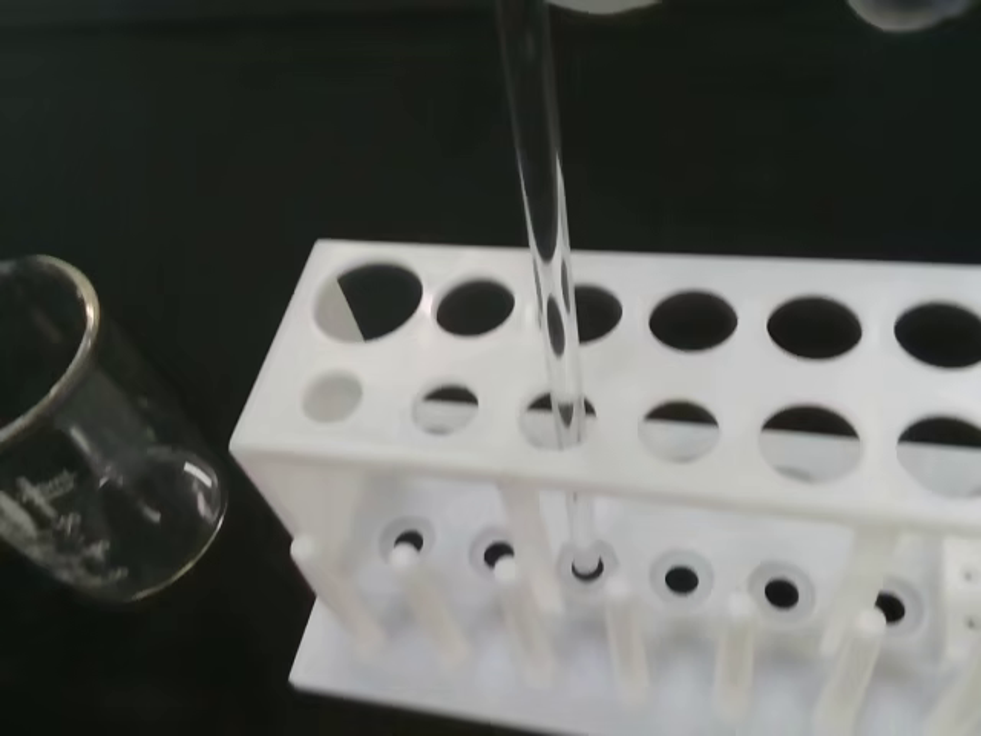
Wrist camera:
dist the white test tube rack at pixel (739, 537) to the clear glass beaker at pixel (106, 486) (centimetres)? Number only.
18.8
